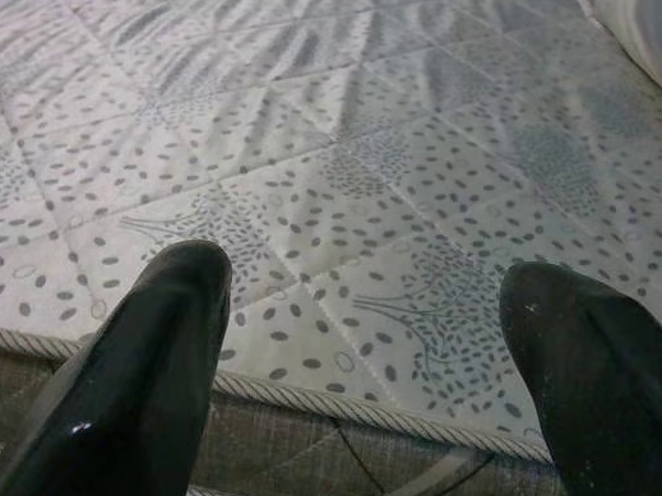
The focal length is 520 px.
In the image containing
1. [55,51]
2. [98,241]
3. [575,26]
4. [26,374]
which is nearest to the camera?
[26,374]

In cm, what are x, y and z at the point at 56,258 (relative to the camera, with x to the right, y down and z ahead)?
(-15.1, 0.6, 28.6)

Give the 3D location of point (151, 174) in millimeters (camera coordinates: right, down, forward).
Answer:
(-118, -48, 341)

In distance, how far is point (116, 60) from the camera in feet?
1.44

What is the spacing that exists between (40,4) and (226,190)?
1.115 ft

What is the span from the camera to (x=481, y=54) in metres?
0.52

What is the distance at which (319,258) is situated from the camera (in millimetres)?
302

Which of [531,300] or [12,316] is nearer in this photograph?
[531,300]

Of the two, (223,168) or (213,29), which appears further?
(213,29)

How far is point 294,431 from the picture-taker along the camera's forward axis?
241 millimetres

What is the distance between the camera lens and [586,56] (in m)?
0.55

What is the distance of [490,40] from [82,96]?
1.333 ft

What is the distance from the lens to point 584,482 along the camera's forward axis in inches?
2.96

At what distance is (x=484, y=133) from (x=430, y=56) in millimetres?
132

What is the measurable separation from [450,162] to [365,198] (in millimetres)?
82

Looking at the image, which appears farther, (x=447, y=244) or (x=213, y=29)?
(x=213, y=29)

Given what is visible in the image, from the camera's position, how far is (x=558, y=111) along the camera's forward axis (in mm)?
461

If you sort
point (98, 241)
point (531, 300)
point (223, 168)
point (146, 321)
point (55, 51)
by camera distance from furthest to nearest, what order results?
1. point (55, 51)
2. point (223, 168)
3. point (98, 241)
4. point (531, 300)
5. point (146, 321)

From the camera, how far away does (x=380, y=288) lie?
0.29 meters

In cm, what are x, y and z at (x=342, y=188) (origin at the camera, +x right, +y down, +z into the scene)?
(0.8, -4.0, 34.9)

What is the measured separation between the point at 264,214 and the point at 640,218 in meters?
0.27

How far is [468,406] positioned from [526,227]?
145 millimetres

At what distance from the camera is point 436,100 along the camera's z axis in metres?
0.45
